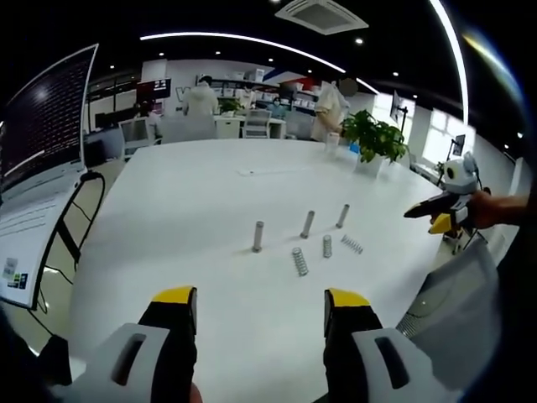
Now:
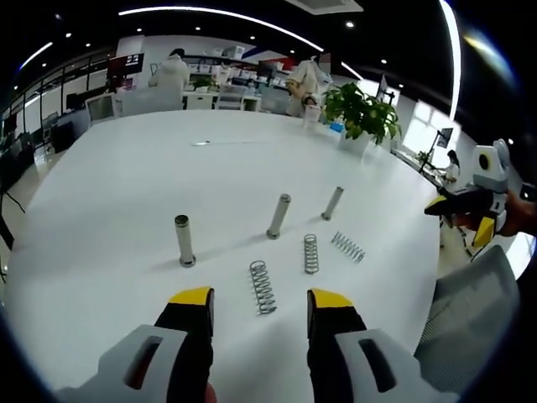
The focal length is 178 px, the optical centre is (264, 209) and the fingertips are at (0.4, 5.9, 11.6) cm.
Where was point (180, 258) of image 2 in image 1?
[253, 246]
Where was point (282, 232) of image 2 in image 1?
[310, 234]
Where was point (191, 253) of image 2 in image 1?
[259, 244]
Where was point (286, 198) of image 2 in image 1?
[312, 213]
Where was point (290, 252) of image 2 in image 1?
[315, 246]
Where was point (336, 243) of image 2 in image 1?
[344, 241]
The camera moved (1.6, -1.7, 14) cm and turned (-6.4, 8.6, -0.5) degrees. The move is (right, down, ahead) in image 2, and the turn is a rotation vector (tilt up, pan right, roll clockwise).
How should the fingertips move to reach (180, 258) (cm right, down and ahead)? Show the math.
Match in image 1: (253, 246)
Lens distortion: too large to triangulate
Estimated depth ≈ 15.7 cm
Right of the camera ≈ -8.3 cm
Down from the camera ≈ 4.8 cm
From the fingertips = (right, down, depth) − fingertips = (-8.3, 4.8, 15.7) − (0.4, 5.9, 11.6) = (-8.7, -1.1, 4.1) cm
Between the fingers? no
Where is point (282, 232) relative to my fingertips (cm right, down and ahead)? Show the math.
Match in image 1: (310, 234)
Lens distortion: too large to triangulate
Estimated depth ≈ 22.8 cm
Right of the camera = (x − centre x) × depth ÷ focal length = (282 − 264) × 22.8 ÷ 178 = 2.3 cm
Down from the camera = (y − centre y) × depth ÷ focal length = (232 − 209) × 22.8 ÷ 178 = 2.9 cm
From the fingertips = (right, down, depth) − fingertips = (2.3, 2.9, 22.8) − (0.4, 5.9, 11.6) = (1.9, -3.0, 11.2) cm
Between the fingers? no
